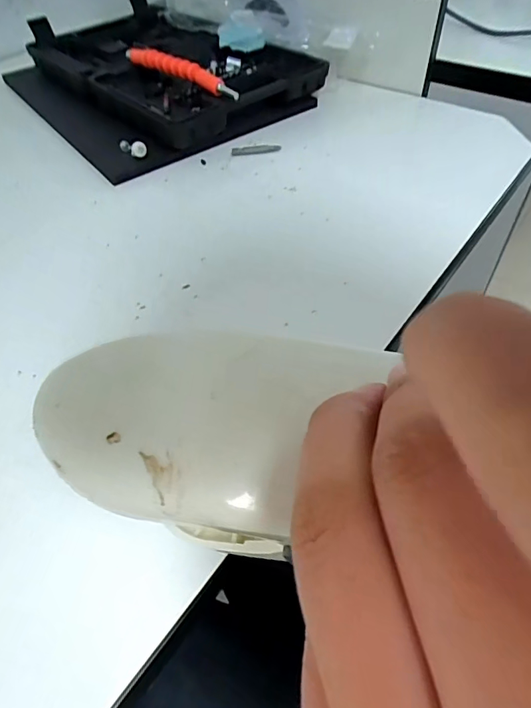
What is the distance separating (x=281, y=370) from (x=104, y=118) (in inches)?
19.39

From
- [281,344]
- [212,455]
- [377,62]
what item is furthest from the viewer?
[377,62]

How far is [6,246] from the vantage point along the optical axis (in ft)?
1.23

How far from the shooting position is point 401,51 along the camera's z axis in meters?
0.52

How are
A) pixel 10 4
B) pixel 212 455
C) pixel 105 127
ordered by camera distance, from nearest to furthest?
pixel 212 455 → pixel 105 127 → pixel 10 4

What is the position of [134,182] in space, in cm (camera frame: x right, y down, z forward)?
(-12.0, -15.8, 41.7)

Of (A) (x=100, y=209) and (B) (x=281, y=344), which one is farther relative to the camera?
(A) (x=100, y=209)

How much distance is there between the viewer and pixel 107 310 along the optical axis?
317mm

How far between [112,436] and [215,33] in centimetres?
60.4

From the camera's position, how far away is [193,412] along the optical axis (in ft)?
0.37

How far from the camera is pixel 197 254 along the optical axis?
35.4 cm

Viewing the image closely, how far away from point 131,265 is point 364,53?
382 millimetres

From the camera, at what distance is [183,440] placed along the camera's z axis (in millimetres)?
110

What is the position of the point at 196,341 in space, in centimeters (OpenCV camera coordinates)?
(-1.9, -0.4, 12.8)

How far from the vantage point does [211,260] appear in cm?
34.9

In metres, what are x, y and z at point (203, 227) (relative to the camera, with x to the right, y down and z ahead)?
(-0.052, -0.104, 0.375)

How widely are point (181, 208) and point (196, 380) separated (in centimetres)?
31.0

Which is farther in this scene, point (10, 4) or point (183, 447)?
point (10, 4)

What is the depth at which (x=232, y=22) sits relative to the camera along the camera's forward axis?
556 millimetres

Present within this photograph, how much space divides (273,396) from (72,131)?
49.0 cm

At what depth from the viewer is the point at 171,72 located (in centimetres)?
46.8

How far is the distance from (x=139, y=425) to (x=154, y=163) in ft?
1.26
